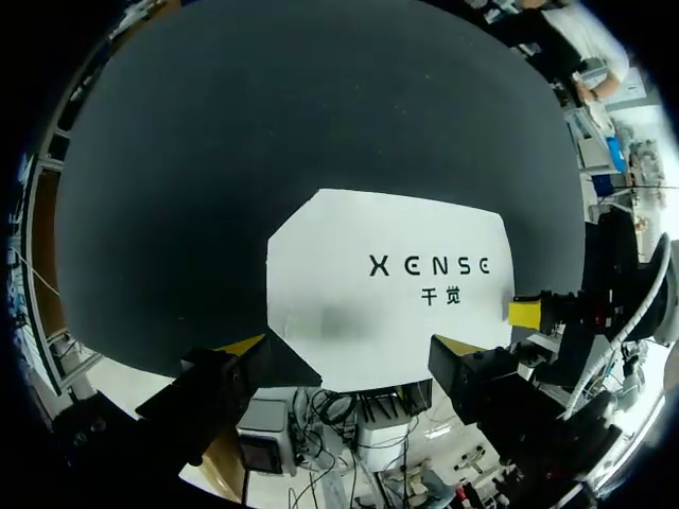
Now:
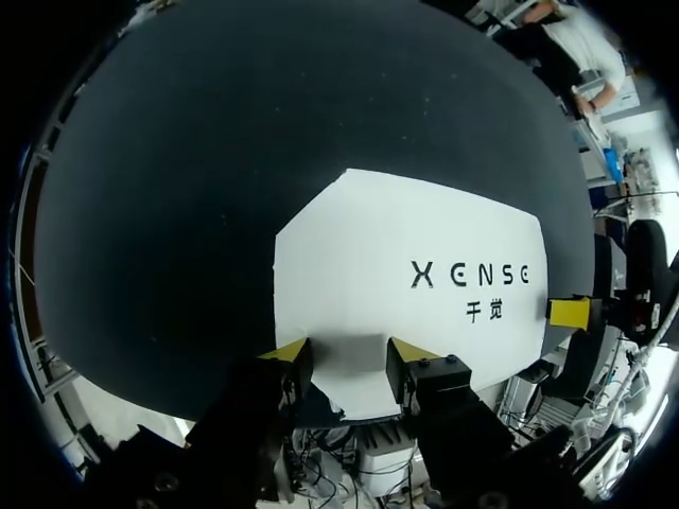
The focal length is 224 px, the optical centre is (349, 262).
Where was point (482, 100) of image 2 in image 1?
[463, 100]
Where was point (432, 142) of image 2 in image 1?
[403, 151]
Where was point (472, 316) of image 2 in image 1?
[428, 300]
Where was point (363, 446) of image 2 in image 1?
[362, 420]
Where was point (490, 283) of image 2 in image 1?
[445, 273]
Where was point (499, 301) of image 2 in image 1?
[456, 289]
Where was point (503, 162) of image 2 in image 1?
[478, 162]
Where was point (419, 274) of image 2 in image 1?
[376, 265]
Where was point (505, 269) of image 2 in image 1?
[461, 261]
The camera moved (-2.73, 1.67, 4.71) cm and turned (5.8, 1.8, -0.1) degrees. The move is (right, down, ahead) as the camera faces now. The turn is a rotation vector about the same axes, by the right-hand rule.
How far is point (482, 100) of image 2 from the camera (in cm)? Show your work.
Match in image 1: (463, 100)
Lens distortion: too large to triangulate
Depth: about 20.4 cm
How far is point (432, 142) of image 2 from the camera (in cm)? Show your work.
Match in image 1: (403, 151)
Lens distortion: too large to triangulate
Depth: about 18.1 cm
